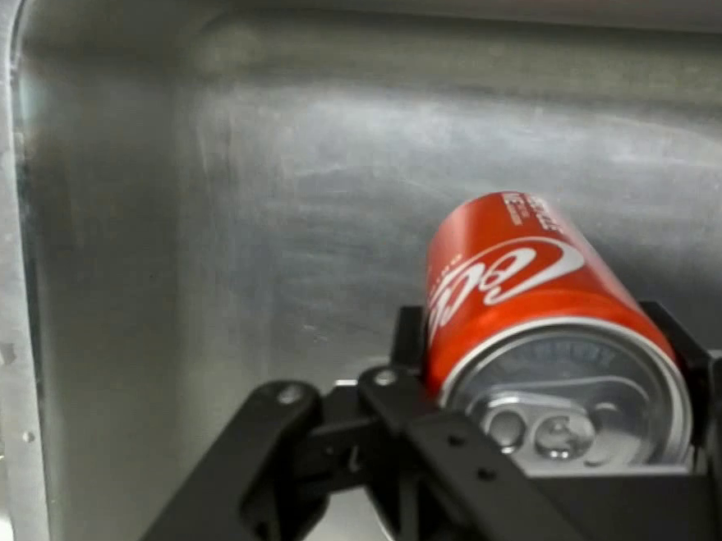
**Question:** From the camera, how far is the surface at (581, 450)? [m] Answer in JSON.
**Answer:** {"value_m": 0.128}

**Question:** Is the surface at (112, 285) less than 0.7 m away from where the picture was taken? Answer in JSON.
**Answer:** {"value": true}

